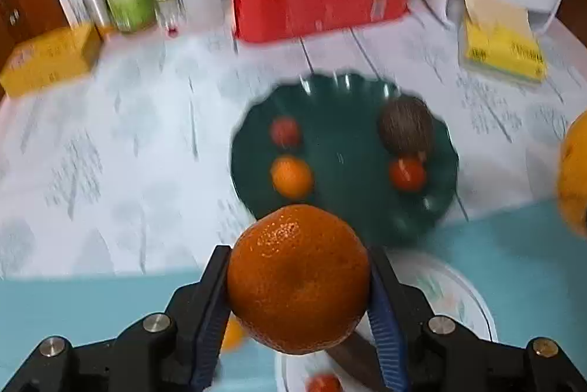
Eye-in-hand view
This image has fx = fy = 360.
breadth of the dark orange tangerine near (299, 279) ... 42 millimetres.
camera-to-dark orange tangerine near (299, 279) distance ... 92 millimetres.
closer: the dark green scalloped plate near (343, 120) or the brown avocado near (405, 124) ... The brown avocado.
